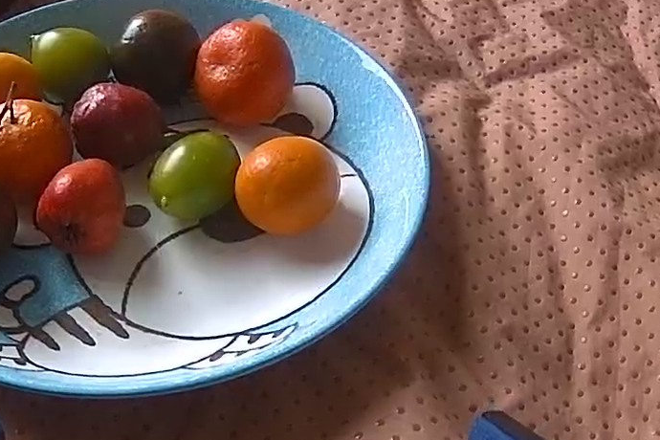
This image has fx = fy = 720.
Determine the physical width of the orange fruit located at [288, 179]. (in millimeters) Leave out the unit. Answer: 34
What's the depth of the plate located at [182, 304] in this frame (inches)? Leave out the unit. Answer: 8.9
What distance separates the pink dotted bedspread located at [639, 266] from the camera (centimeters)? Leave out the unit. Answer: 22.6
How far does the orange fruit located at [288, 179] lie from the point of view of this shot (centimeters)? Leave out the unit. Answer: 22.9
